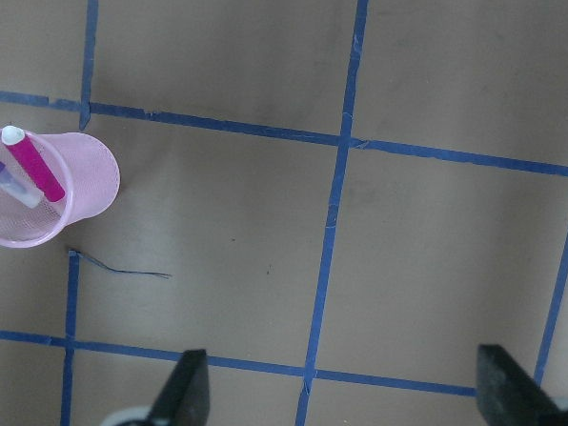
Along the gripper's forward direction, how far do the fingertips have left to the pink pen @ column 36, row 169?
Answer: 0.182 metres.
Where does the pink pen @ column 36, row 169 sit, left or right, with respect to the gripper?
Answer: Left.
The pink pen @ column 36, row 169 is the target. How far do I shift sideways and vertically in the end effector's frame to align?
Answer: 0.217 metres to the left; 0.059 metres up.
